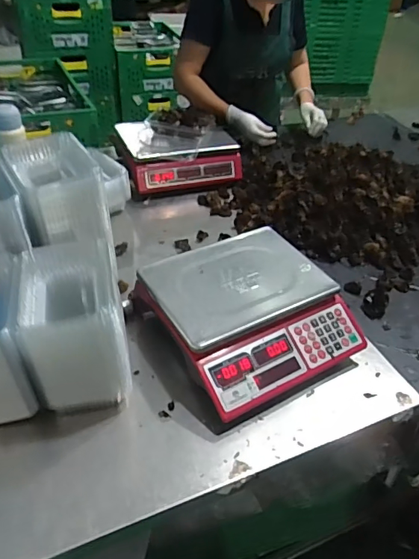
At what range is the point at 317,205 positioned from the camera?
1105 millimetres

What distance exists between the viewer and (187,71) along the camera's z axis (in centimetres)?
142.0

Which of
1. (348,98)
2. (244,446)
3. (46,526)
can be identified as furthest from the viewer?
(348,98)

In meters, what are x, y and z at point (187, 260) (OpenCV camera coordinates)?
(-0.040, -0.034, 0.854)

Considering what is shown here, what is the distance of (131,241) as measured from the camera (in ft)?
3.519

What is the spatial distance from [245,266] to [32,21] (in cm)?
169.8

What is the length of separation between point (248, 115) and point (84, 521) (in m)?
1.166

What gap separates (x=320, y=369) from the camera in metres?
0.769

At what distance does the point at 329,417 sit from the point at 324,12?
207.4 centimetres

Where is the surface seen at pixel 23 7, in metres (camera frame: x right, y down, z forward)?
(-0.745, -1.092, 1.904)

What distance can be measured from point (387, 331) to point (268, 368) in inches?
10.81

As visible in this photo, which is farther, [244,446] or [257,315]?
[257,315]

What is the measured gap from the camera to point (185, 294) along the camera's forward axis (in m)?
0.785

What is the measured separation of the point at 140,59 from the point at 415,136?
4.195 ft

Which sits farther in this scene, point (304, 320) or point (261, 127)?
point (261, 127)

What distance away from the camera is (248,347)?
29.51 inches

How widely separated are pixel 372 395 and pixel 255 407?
198 millimetres

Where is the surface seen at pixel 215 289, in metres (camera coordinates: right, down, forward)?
(0.010, 0.017, 0.803)

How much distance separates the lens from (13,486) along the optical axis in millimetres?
637

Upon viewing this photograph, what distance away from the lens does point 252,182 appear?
1.248m

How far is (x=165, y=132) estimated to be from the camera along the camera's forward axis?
1.263m

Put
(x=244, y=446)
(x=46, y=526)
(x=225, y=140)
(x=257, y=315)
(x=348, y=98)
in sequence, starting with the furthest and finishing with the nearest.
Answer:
(x=348, y=98) > (x=225, y=140) > (x=257, y=315) > (x=244, y=446) > (x=46, y=526)

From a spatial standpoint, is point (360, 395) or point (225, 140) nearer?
point (360, 395)
